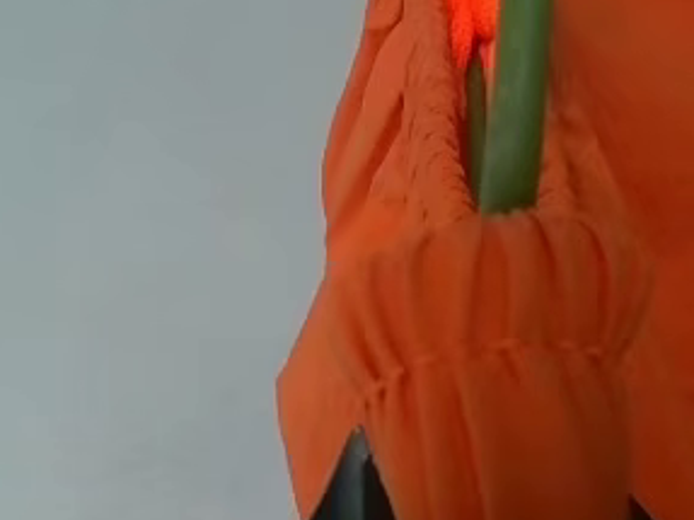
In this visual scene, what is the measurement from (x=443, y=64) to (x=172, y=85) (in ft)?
0.827

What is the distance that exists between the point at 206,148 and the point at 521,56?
0.789ft

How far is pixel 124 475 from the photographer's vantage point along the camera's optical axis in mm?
267

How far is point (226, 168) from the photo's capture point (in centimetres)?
30.4

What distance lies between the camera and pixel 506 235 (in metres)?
0.064

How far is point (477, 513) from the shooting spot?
6.0cm

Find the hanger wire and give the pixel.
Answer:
(516,18)

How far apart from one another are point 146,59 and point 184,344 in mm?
109

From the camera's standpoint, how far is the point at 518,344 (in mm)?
64

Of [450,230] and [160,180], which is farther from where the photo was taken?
[160,180]

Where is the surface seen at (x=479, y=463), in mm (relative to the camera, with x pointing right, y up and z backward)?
(8, -13, -61)

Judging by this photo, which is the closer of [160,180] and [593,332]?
[593,332]

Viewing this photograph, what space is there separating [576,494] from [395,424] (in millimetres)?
13

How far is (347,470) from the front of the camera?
67mm

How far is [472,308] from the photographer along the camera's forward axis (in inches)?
2.48

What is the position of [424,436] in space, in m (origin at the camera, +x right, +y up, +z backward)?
(0.005, -0.012, -0.062)

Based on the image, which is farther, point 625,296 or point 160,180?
point 160,180

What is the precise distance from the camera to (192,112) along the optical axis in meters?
0.318
